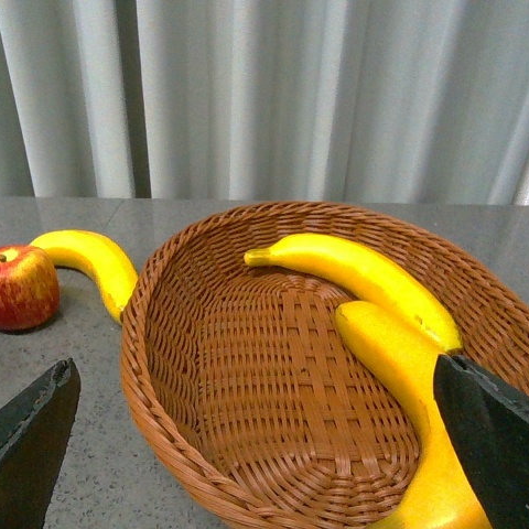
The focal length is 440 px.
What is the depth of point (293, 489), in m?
0.24
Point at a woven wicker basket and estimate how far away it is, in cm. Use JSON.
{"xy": [279, 432], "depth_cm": 26.8}
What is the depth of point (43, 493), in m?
0.08
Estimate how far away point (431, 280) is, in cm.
36.1
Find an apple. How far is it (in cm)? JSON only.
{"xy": [12, 280], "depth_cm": 34.6}
